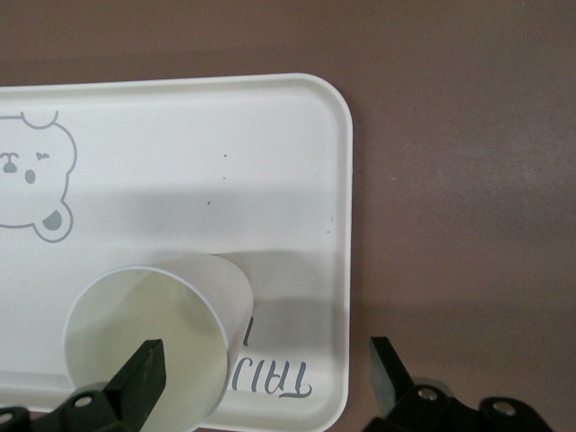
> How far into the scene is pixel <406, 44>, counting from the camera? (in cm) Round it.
Maybe 20 cm.
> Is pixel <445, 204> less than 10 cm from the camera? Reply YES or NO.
NO
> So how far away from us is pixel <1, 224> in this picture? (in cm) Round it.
Close to 25 cm.
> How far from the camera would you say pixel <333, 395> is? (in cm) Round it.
Around 22 cm.
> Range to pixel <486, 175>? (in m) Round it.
That's 0.20 m.
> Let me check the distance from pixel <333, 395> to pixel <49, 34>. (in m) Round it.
It's about 0.30 m.
